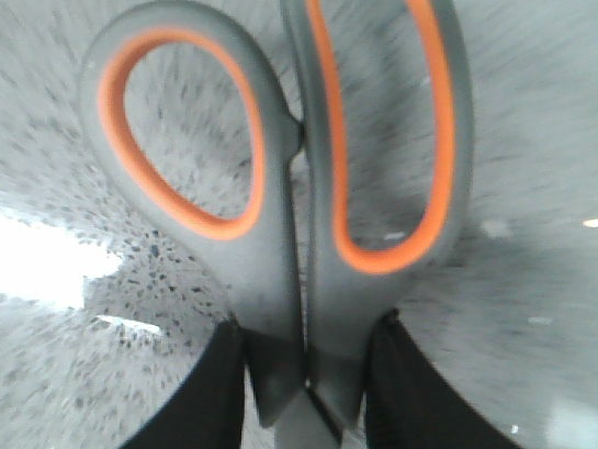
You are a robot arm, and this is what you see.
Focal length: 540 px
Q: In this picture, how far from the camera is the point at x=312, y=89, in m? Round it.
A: 0.09 meters.
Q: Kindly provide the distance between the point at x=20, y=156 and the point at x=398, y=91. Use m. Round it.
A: 0.13 meters.
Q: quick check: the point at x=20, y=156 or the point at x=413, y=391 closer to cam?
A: The point at x=413, y=391.
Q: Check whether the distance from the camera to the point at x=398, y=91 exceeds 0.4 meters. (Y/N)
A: N.
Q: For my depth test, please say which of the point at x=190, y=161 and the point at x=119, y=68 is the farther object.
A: The point at x=190, y=161.
